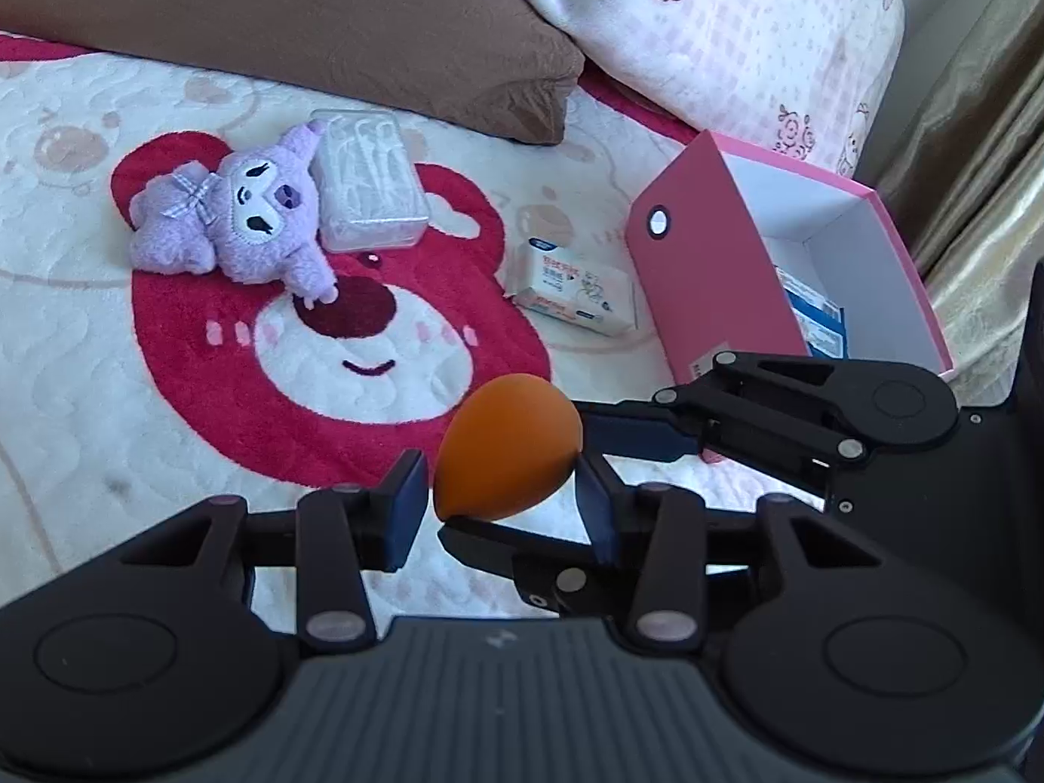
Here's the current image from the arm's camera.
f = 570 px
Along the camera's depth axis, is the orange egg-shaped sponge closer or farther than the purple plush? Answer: closer
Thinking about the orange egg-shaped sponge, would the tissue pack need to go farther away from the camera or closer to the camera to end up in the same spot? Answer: closer
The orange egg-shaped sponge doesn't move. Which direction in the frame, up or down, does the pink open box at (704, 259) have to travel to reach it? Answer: down
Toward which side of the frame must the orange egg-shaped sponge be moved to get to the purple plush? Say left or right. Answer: left
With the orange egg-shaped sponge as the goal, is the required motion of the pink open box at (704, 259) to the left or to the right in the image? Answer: left
